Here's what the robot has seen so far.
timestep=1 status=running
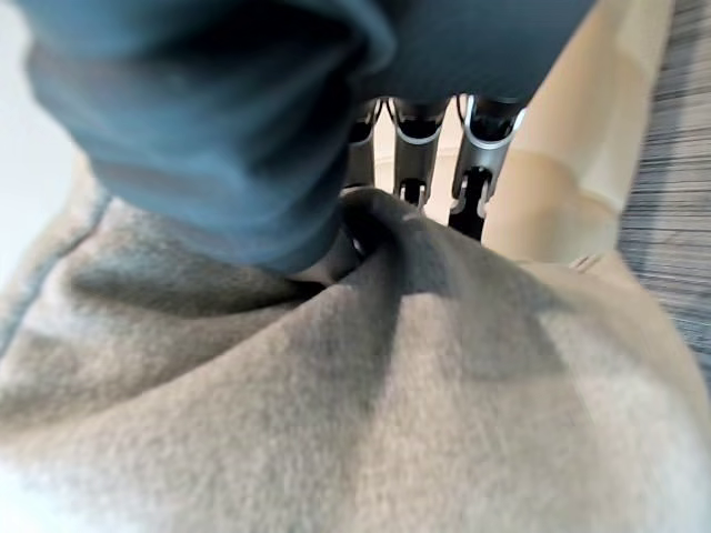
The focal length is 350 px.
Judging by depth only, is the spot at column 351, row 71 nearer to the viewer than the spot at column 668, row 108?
yes
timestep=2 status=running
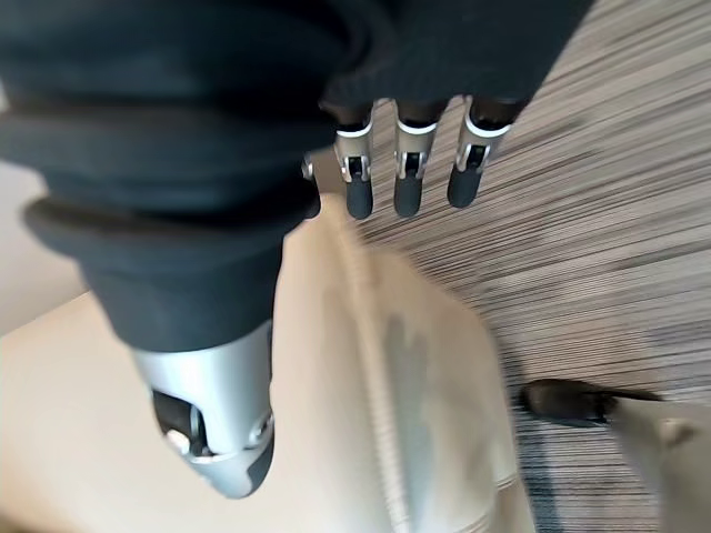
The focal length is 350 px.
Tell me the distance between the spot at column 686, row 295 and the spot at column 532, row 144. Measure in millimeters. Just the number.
335
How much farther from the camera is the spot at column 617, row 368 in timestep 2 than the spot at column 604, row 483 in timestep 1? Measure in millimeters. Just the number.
444
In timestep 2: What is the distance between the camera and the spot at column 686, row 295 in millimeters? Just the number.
492
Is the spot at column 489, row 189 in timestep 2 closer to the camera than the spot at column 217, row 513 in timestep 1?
no
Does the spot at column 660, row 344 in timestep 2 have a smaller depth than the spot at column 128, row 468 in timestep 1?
no
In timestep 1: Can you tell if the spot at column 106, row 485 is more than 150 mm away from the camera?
no
